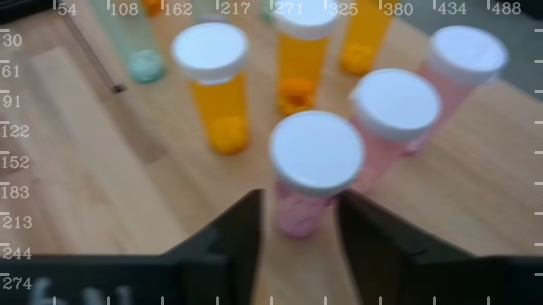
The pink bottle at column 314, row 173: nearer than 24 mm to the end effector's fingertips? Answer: No
